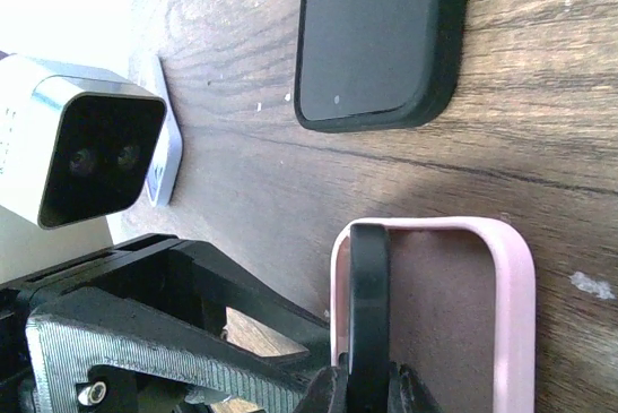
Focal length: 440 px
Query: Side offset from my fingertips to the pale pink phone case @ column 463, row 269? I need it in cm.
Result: Right by 2.5cm
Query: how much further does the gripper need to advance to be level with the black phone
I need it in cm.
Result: 7.4cm
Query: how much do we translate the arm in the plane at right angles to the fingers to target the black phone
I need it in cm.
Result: Right by 0.4cm, up by 7.3cm
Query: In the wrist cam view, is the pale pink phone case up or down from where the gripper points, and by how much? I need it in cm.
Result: Up by 1.4cm
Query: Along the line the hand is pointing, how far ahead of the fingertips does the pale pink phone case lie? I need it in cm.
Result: 2.8cm
